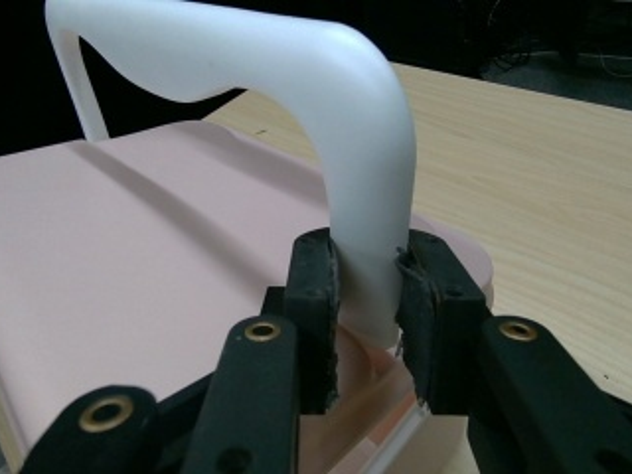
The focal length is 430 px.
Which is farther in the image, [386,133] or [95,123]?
[95,123]

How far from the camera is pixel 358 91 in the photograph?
77 mm

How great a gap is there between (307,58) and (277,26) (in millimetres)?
10

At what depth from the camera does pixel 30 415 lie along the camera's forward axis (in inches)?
3.41

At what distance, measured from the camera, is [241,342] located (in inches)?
2.62

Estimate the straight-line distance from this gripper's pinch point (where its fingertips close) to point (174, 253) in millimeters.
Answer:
76

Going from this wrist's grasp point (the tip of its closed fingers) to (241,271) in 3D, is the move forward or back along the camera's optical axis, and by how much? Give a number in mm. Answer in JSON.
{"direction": "forward", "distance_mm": 28}

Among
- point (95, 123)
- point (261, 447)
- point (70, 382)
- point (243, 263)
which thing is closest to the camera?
point (261, 447)

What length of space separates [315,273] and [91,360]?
2.26 inches

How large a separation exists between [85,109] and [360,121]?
0.196 metres

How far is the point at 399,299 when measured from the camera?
0.091 metres

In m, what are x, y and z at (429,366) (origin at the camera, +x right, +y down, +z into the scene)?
(0.020, 0.023, 0.075)

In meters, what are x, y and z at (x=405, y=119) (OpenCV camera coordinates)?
(0.017, -0.022, 0.080)

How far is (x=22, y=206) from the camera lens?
18.2 centimetres

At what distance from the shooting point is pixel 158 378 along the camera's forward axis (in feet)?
0.314

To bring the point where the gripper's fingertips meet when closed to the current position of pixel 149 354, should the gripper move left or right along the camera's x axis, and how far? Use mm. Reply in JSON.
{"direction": "left", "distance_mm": 51}

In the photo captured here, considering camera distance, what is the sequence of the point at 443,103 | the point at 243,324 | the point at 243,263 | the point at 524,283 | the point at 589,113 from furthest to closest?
the point at 443,103
the point at 589,113
the point at 524,283
the point at 243,263
the point at 243,324

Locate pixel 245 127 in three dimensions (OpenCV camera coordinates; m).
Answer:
(-0.091, -0.143, 0.562)

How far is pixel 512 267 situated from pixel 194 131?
254mm

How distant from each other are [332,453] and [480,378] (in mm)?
37

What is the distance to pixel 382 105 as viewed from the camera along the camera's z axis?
77mm

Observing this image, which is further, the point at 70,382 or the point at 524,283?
the point at 524,283

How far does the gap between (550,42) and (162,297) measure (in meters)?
2.021

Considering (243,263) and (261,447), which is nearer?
(261,447)

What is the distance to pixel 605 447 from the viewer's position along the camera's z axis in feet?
0.152

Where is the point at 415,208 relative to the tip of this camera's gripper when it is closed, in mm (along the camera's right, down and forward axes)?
(81, -33, 287)

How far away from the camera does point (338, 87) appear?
0.255 feet
